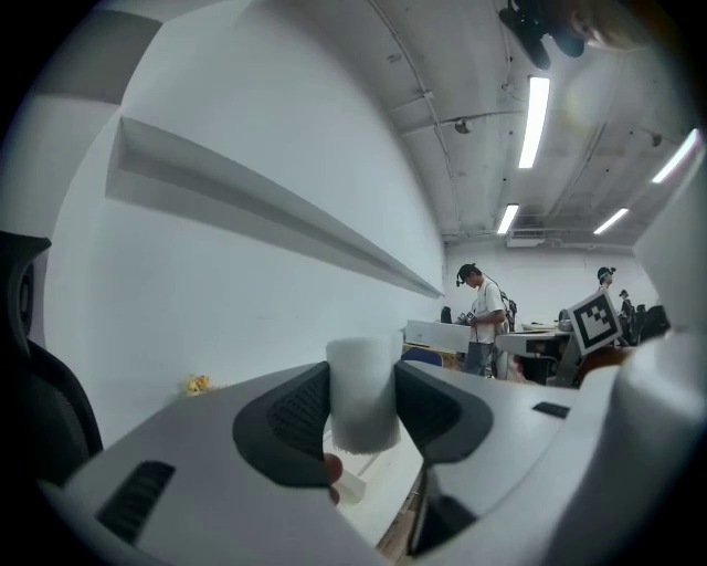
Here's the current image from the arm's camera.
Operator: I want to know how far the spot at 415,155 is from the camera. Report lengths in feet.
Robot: Around 6.0 ft
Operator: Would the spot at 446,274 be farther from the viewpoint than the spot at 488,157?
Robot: Yes
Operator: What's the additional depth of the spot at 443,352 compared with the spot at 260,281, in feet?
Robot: Around 2.6 ft
